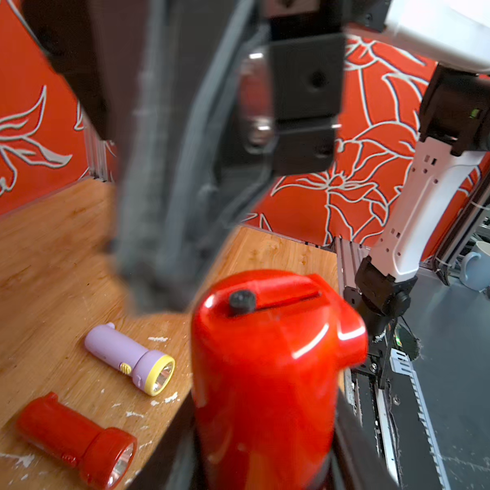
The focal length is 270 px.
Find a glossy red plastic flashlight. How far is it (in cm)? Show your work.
Location: (278, 332)
Endpoints: (193, 380), (337, 380)
Apparent size = 337 - 193 = 144 px
True size ≈ 3.3 cm
Depth = focal length * true size / apparent size = 270 * 3.3 / 144 = 6.2 cm
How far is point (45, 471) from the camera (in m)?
0.277
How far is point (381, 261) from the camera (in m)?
0.436
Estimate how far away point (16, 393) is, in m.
0.324
